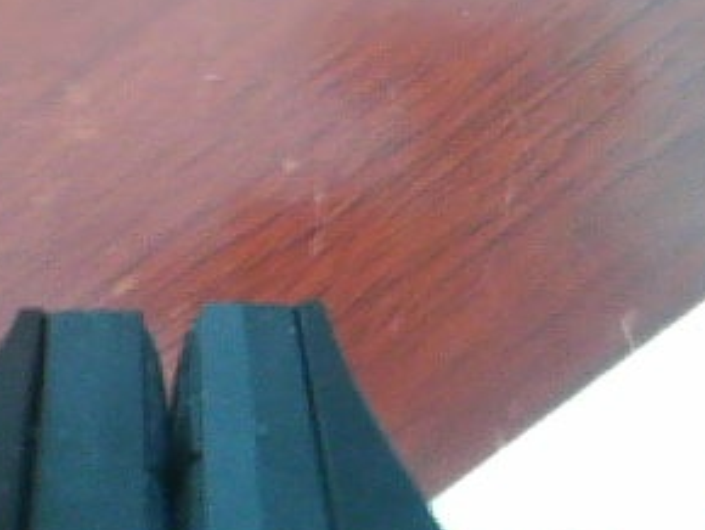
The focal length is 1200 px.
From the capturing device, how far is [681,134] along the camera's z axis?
23.0cm

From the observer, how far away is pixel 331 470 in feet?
0.29

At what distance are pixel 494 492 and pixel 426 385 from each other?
0.076 feet

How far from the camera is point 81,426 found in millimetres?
89

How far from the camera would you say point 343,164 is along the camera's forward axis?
0.760 feet

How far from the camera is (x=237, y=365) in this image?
0.320 feet

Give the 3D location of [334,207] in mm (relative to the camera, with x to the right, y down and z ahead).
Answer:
(-3, -11, 232)

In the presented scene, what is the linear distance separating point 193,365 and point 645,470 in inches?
6.20

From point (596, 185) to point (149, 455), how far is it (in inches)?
6.18

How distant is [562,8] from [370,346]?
0.237 feet

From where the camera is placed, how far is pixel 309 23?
233 mm

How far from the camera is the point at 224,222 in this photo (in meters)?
0.23

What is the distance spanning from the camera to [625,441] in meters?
0.24

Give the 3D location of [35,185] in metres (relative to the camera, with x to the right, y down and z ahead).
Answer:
(-0.063, -0.015, 0.237)

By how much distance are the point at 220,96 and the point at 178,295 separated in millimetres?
40

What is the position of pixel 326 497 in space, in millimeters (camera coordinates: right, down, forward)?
(-2, 15, 85)

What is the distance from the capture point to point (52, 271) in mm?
236
